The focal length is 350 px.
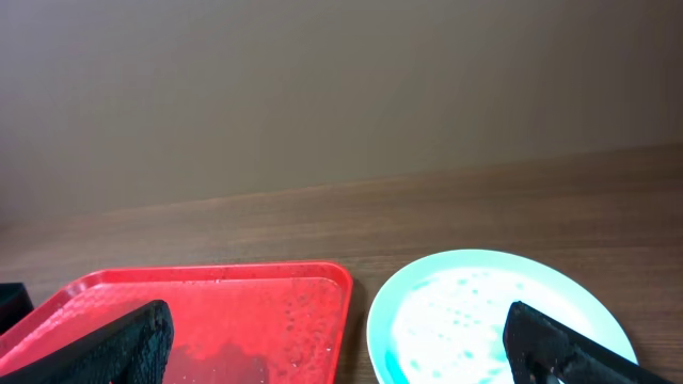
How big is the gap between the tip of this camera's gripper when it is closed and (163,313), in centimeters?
4.6

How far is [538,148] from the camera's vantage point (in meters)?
0.571

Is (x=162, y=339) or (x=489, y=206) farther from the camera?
(x=489, y=206)

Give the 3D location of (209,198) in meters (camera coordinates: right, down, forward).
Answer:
(-0.261, 0.017, 0.701)

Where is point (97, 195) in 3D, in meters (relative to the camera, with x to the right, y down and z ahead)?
(-0.518, 0.011, 0.738)

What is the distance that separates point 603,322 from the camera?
0.259 m

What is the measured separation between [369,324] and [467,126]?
40.0cm

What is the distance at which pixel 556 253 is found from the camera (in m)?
0.366

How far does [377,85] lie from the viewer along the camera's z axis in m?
0.560

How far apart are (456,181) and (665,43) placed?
33.9 cm

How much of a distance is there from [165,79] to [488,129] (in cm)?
55.7

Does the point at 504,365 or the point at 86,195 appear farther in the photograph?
the point at 86,195

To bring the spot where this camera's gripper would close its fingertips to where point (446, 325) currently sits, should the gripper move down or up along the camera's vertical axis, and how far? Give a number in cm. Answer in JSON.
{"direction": "down", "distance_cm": 8.1}

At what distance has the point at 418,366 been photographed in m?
0.268

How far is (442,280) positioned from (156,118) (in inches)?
22.63

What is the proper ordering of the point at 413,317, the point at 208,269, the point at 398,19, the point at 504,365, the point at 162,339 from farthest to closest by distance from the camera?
the point at 398,19 → the point at 208,269 → the point at 413,317 → the point at 504,365 → the point at 162,339

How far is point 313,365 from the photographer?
0.298 m

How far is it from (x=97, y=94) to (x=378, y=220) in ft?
1.844

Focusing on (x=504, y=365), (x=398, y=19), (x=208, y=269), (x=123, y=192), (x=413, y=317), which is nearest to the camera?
(x=504, y=365)

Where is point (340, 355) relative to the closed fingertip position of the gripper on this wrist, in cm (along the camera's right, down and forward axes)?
(0.2, 11.0, 20.8)

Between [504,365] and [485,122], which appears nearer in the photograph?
[504,365]

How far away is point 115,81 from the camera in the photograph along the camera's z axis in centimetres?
61.5

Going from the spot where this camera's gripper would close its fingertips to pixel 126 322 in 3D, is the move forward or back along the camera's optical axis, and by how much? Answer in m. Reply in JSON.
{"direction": "back", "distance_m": 0.018}

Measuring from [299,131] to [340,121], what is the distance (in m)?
0.077

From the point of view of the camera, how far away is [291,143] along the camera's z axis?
2.047ft

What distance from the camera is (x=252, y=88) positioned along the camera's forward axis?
0.588 metres

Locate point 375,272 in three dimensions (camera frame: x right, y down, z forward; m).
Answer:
(0.042, 0.094, 0.396)
